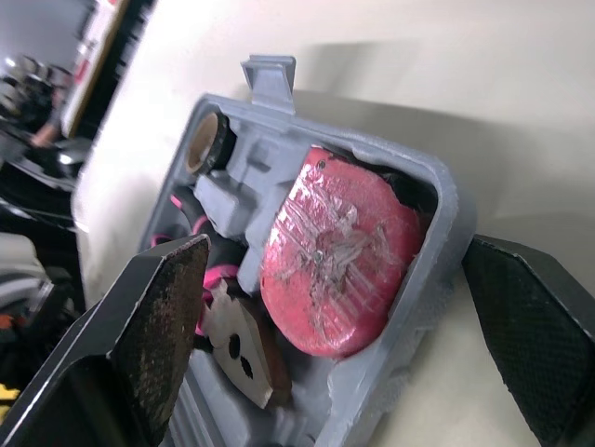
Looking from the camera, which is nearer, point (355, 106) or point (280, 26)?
point (355, 106)

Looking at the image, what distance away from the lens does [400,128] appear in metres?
0.116

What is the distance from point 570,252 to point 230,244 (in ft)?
0.406

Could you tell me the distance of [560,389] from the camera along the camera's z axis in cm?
6.1

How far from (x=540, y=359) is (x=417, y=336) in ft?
0.090

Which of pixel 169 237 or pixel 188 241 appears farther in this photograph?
pixel 169 237

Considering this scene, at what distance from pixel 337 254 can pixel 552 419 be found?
0.056 m

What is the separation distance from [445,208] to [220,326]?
96mm

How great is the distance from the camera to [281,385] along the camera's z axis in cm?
11.7

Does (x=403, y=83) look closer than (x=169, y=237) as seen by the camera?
Yes

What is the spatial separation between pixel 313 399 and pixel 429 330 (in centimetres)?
4.7

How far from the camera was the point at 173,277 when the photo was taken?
7.5 centimetres

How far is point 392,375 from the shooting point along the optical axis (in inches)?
3.48

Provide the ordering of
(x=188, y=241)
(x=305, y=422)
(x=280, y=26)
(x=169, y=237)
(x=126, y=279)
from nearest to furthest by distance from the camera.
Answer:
(x=126, y=279), (x=188, y=241), (x=305, y=422), (x=280, y=26), (x=169, y=237)

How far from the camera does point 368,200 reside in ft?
0.314

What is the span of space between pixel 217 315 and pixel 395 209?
0.283 ft

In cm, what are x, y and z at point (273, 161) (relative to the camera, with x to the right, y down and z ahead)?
(-1.2, -2.7, 16.4)

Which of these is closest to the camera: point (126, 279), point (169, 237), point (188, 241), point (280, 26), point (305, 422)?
point (126, 279)

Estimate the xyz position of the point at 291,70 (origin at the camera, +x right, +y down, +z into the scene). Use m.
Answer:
(-0.004, -0.057, 0.136)

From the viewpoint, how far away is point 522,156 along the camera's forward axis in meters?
0.086

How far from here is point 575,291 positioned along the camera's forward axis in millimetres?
63

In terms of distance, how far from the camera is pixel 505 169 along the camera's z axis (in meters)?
0.088

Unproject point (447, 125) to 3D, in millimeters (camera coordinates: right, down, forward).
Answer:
(41, -27, 102)
